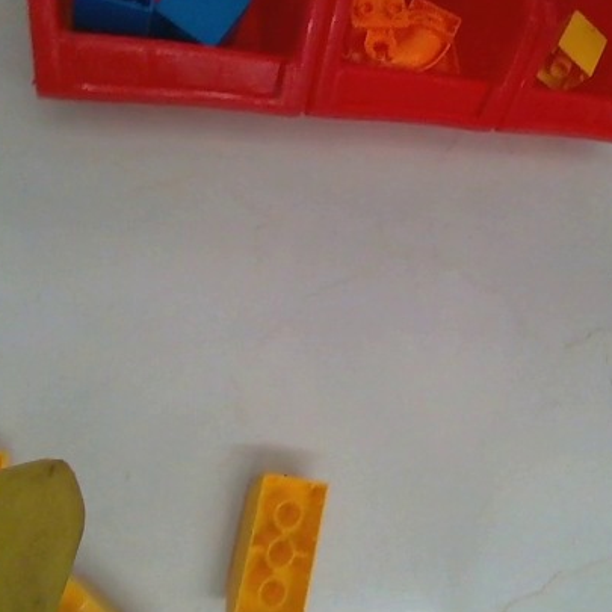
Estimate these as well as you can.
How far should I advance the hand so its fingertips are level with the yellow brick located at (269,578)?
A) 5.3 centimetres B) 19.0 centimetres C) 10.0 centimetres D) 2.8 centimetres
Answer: C) 10.0 centimetres
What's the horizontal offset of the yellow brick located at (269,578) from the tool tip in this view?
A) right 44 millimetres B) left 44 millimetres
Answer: B) left 44 millimetres
